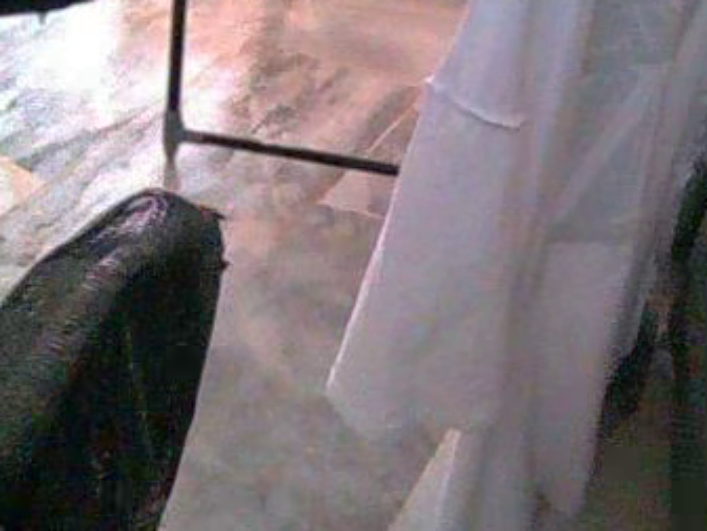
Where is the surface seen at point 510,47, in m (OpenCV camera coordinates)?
(0.079, -0.110, 0.420)

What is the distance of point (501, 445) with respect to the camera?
27.71 inches

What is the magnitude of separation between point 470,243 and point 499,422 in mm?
218

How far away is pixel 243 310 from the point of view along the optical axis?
1.02 meters

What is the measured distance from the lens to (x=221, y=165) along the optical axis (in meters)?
1.18

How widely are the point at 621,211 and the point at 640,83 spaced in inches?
4.31

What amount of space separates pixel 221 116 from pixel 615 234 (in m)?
0.76

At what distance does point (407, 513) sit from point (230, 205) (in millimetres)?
460

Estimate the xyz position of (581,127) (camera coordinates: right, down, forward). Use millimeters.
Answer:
(143, -86, 520)

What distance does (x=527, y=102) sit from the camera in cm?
43.8

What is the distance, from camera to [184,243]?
3.53 inches

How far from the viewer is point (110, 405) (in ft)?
0.24

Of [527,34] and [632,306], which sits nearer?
[527,34]

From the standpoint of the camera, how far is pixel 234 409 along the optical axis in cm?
94.0

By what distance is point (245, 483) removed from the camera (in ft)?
2.92

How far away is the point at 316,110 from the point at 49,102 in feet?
1.23

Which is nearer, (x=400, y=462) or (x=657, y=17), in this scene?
(x=657, y=17)

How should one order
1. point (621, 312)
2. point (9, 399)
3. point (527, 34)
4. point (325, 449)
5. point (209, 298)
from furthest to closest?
point (325, 449) → point (621, 312) → point (527, 34) → point (209, 298) → point (9, 399)

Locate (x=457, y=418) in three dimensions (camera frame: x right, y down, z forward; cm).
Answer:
(7.0, 10.0, 58.0)

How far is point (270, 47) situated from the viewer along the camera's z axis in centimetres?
137.7

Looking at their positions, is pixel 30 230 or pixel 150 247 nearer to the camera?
pixel 150 247

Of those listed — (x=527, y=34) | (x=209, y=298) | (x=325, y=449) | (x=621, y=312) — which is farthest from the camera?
(x=325, y=449)

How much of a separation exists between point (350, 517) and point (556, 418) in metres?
0.23
